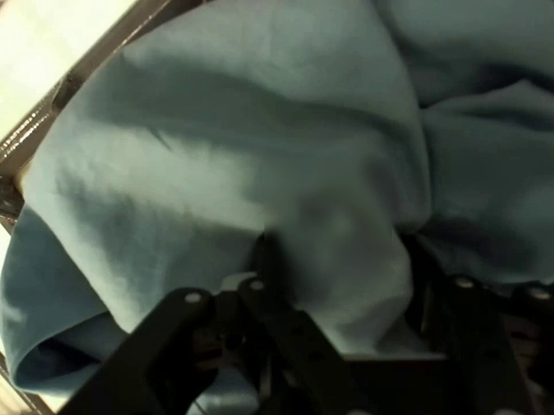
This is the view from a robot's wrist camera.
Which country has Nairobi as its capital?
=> Nairobi is the capital of Kenya.
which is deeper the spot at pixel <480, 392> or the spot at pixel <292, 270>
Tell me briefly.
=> the spot at pixel <292, 270>
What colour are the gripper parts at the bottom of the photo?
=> The gripper parts are black.
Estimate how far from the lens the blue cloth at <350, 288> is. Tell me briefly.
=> The blue cloth at <350, 288> sits about 5.2 inches away.
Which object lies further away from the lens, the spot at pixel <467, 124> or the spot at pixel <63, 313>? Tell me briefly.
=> The spot at pixel <63, 313> is the farther one.
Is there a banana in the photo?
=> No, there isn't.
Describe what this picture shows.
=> A blurry close-up shows a crumpled blue-grey cloth with the dark parts of a gripper in front of it at the bottom.
